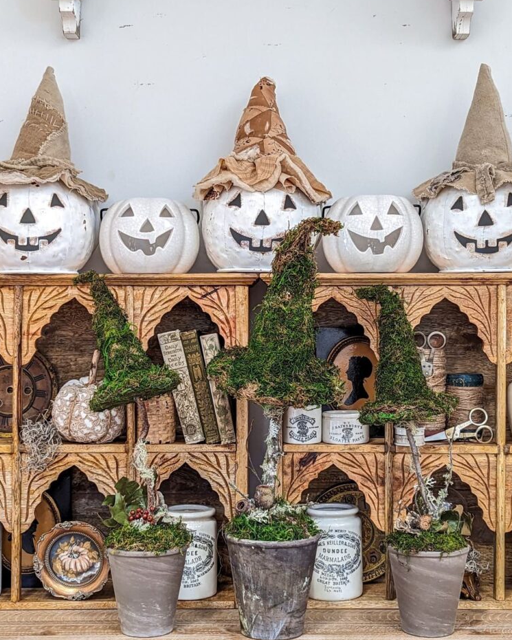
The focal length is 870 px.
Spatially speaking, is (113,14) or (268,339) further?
(113,14)

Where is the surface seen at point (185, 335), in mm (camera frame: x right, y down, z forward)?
(-234, 50, 2889)

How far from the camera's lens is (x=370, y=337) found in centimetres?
281

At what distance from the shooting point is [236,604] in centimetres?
256

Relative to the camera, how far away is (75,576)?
2817 mm

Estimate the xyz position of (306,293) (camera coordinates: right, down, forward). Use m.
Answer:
(0.14, -0.07, 2.44)

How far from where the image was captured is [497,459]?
9.08ft

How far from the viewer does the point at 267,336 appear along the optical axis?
7.91 feet

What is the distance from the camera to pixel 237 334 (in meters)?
2.78

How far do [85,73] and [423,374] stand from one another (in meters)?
1.60

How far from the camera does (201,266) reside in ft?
10.1

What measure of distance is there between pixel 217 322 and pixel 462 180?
90cm

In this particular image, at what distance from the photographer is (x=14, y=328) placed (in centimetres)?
277

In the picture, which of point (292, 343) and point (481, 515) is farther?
point (481, 515)

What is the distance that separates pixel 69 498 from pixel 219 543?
1.80ft

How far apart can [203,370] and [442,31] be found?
1.48 metres

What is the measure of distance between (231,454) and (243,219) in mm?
747

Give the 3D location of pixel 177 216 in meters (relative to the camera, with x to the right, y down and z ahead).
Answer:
(-0.25, -0.33, 2.79)

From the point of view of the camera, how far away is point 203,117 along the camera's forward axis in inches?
123

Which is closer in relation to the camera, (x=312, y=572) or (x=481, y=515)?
(x=312, y=572)

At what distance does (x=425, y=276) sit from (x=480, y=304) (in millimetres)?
203
